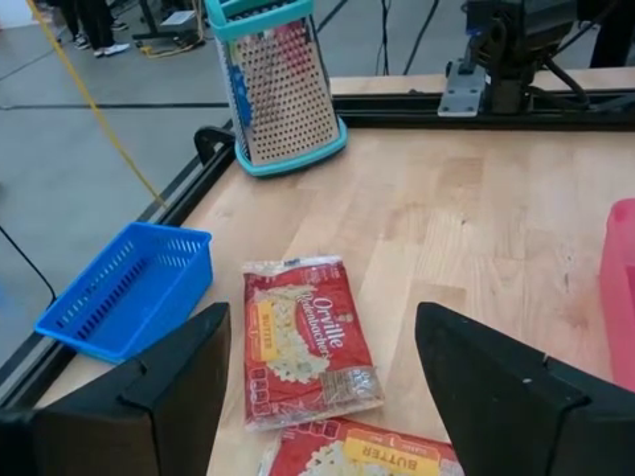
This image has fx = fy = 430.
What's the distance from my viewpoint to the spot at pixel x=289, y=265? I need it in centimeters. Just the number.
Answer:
44.2
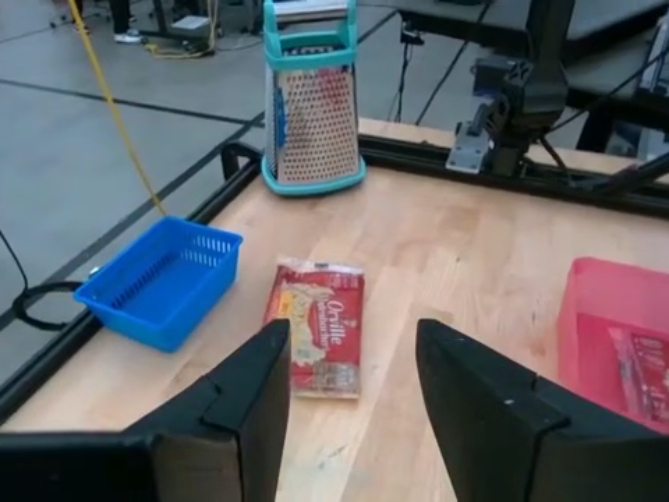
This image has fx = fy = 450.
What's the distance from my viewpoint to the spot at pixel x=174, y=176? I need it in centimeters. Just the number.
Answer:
237.8
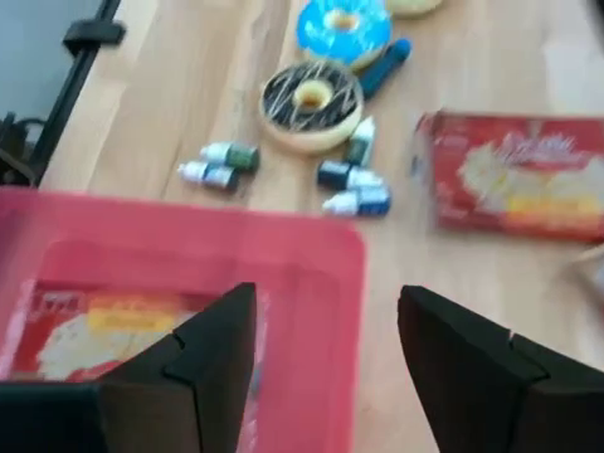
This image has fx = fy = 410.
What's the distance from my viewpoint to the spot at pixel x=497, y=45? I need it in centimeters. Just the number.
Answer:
37.0
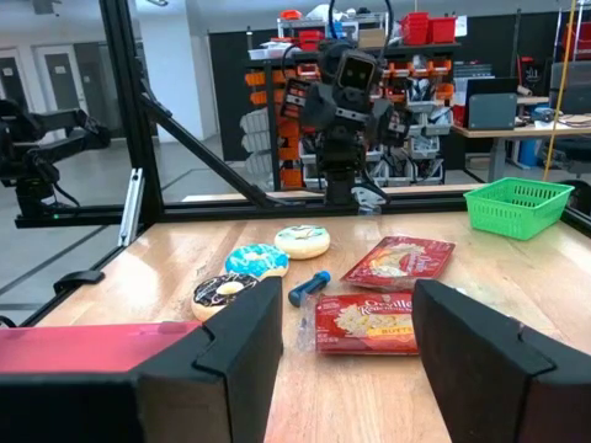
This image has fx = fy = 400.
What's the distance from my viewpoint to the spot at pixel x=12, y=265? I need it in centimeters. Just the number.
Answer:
258.6
